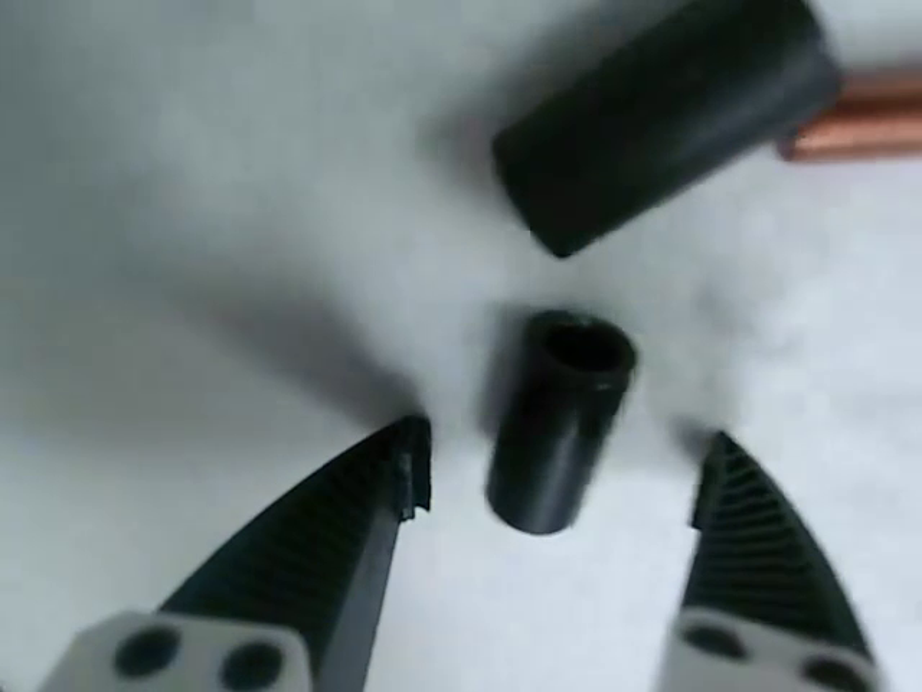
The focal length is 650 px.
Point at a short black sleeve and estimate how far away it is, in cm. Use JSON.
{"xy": [562, 418], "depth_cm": 9.4}
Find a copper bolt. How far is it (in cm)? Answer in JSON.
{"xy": [865, 121], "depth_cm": 7.1}
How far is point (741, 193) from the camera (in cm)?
8.5
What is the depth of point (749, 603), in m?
0.082
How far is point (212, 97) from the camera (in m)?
0.081
